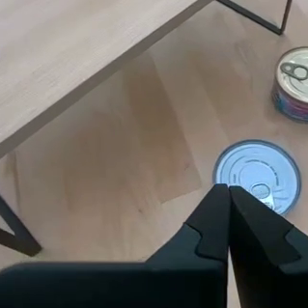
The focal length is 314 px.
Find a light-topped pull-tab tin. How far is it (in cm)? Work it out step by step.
Position in the image: (257, 177)
Opposite edges: (222, 153), (299, 189)
Span in pixels = √((299 − 222)² + (189 − 153)²) = 85 px
Real span ≈ 8.1 cm
Depth = focal length × real span / span in pixels = 314 × 8.1 / 85 = 29.9 cm
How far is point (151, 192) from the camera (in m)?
0.327
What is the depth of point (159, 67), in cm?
41.0
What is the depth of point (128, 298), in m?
0.036
